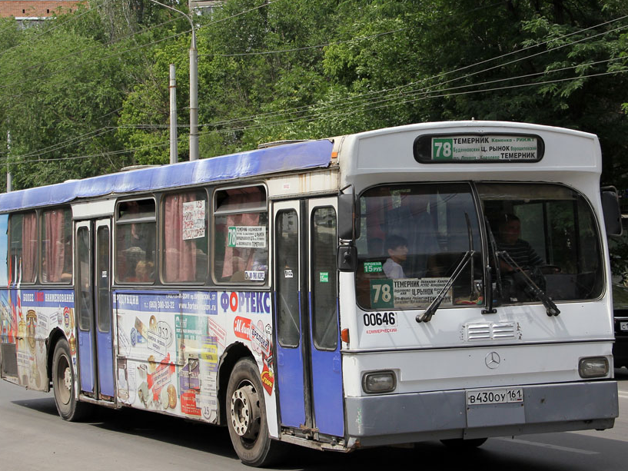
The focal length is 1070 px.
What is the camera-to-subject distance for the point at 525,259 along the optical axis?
838 cm

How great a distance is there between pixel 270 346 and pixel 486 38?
85.3ft

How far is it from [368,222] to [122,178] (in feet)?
16.4

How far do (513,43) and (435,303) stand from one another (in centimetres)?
2541

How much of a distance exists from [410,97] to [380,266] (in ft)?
90.1

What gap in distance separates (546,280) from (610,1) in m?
24.5

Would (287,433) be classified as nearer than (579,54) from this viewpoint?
Yes

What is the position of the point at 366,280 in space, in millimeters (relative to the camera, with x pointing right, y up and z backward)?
(386, -335, -7888)

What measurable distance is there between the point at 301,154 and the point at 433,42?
26806 millimetres

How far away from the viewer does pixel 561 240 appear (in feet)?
28.2

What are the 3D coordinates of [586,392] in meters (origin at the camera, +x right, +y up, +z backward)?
(2.15, -1.24, -8.40)

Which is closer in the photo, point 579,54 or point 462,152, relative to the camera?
point 462,152

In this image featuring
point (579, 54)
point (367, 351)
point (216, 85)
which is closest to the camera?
point (367, 351)

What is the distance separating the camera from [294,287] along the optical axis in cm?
864

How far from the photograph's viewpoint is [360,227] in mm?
7908

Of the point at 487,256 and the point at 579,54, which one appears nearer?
the point at 487,256

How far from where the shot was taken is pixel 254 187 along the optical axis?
30.8 ft

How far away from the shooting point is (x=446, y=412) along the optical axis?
26.1ft

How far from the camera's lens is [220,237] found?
9.96 metres

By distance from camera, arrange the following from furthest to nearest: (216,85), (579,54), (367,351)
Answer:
(216,85), (579,54), (367,351)

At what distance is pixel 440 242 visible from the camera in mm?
8080

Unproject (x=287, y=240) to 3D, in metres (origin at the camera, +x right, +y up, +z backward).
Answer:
(-0.21, -0.04, -8.81)

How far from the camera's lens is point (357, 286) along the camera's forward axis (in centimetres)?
786
